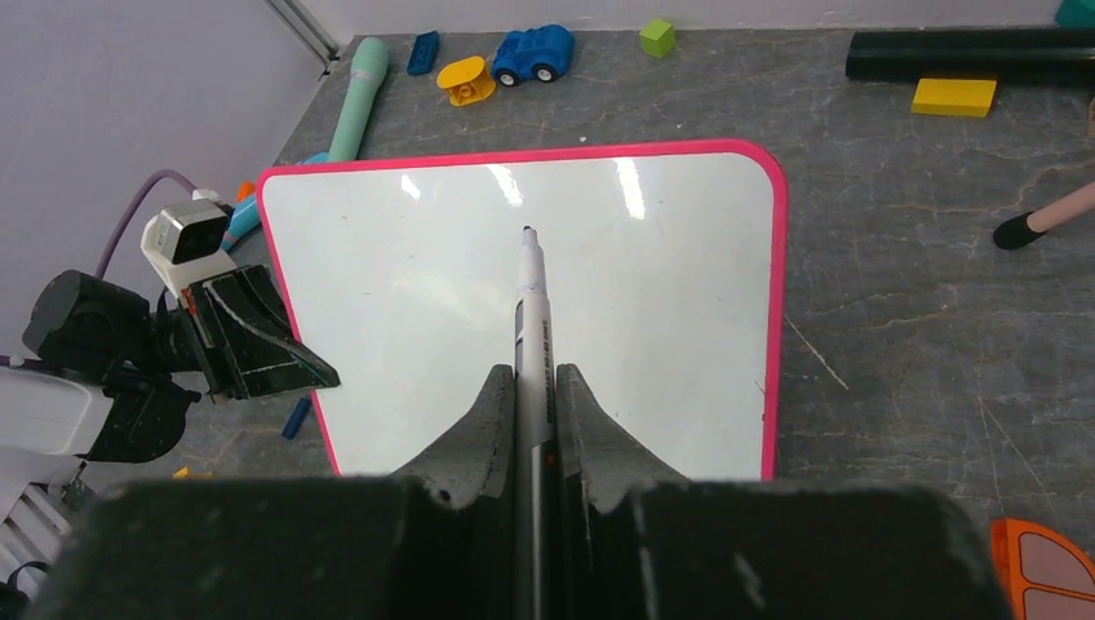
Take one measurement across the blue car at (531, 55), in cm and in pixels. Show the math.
Physical size ≈ 9.4 cm
Opposite edges: (493, 60), (573, 50)
Size in the image = √((573 − 493)² + (60 − 50)²) = 81 px
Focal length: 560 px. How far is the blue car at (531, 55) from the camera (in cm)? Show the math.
Depth = focal length × physical size / size in the image = 560 × 9.4 / 81 = 65.0 cm
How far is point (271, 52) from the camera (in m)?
0.82
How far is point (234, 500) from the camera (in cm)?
3.4
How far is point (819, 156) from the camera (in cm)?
46.4
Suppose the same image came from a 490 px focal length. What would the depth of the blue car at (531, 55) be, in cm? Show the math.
Depth = focal length × physical size / size in the image = 490 × 9.4 / 81 = 56.9 cm
